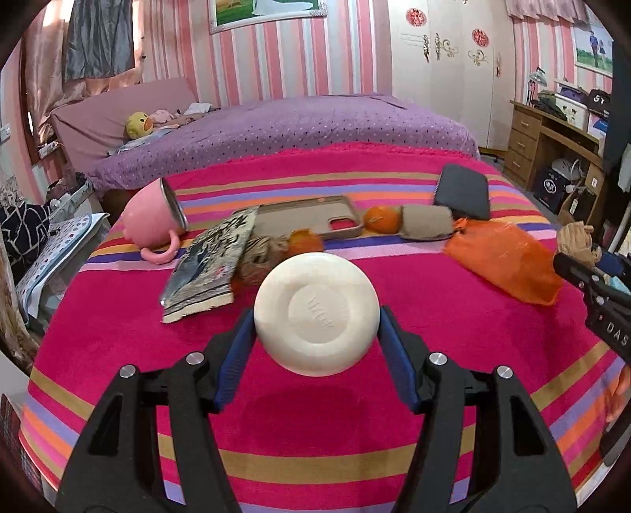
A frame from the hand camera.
Which of the dark case @ (462, 191) and the printed wrapper @ (209, 264) is at the front, depth-wise? -> printed wrapper
the depth at the spot at (390, 168)? (in cm) Leave out the unit. -> 35.9
Depth to the striped pink bedspread @ (316, 414), please. (in cm) Leave out the unit. -> 12.1
From the camera's point of view, which is nearer: the brown roll @ (426, 223) or the round cream soap bar @ (316, 312)? -> round cream soap bar
Does the spot at (379, 283) fall at a range of less than 30 cm from the camera? Return a boolean. -> True
Which has more distance from the camera: the tan phone case @ (304, 217) or the spot at (346, 400)? -> tan phone case @ (304, 217)
depth check: the pink mug @ (156, 219) beyond the spot at (154, 409)? Return a boolean. -> True
